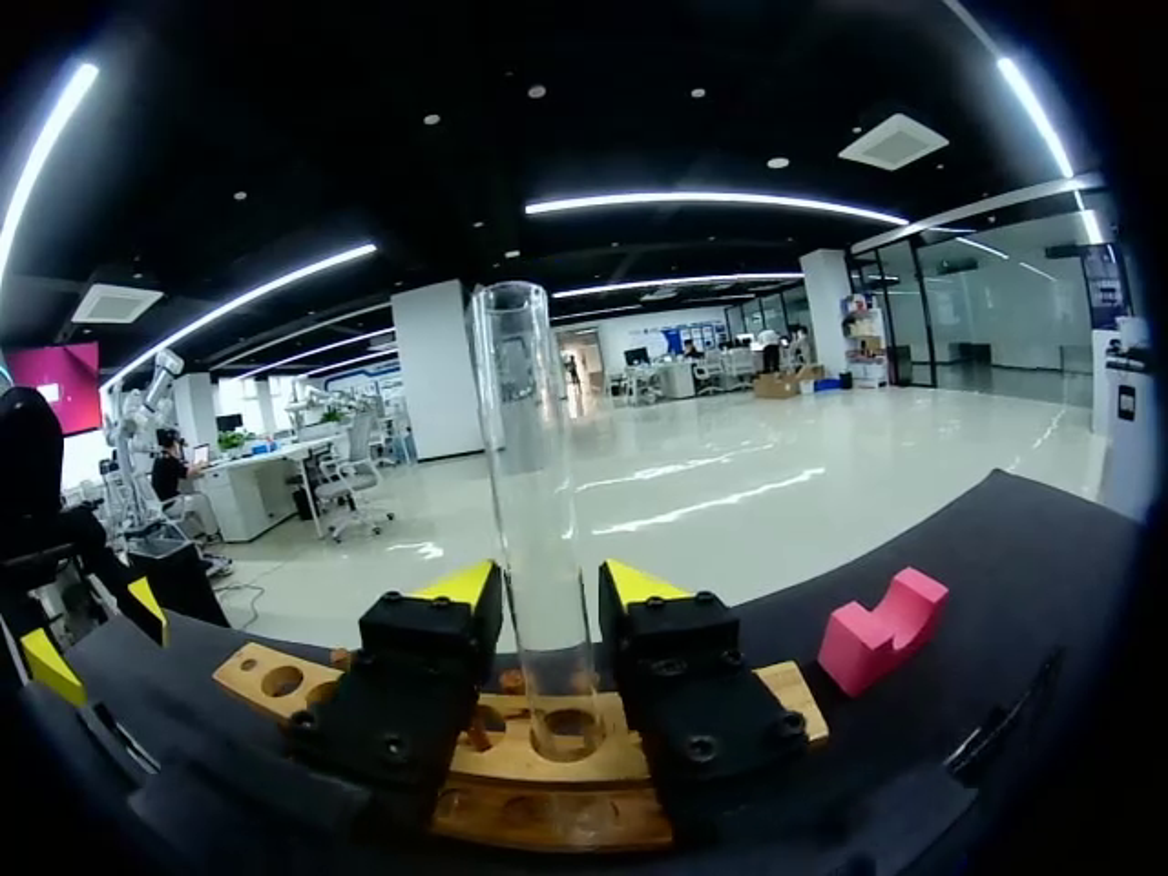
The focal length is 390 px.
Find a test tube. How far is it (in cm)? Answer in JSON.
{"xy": [517, 360], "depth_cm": 10.2}
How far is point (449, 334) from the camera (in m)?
4.796
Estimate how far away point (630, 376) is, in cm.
545.7
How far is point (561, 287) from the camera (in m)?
5.143
